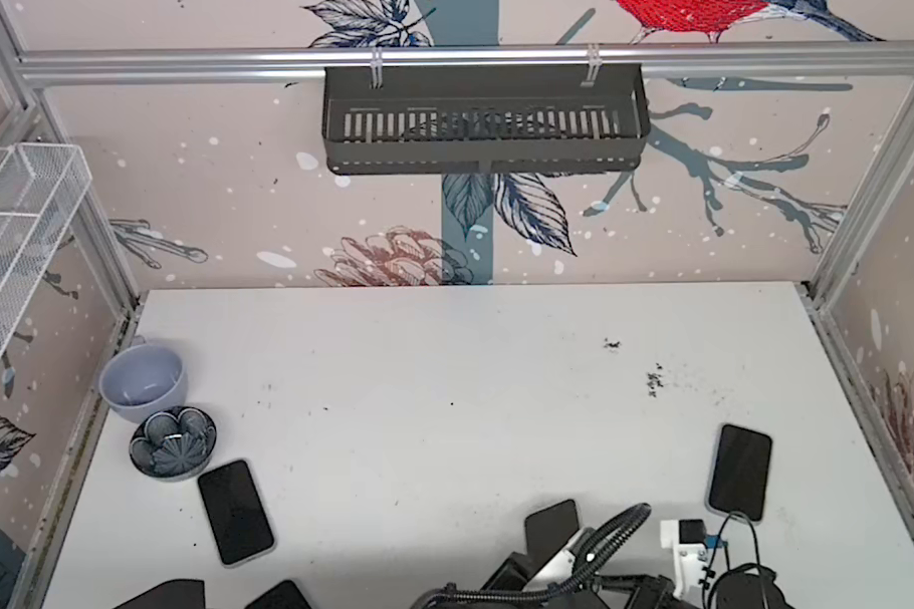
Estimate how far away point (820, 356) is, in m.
1.166
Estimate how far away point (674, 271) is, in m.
1.284
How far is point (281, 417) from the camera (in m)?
1.096
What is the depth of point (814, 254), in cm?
125.2
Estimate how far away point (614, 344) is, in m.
1.177
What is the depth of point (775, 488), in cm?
100.3
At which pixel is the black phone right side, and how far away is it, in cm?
(739, 477), 98.8 cm
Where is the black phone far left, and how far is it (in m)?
(242, 529), 0.958 m
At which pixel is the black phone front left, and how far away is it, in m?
(283, 600), 0.894 m
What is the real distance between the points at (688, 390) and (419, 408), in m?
0.413
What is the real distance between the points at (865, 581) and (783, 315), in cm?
46.8
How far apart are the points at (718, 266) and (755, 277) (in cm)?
8.0
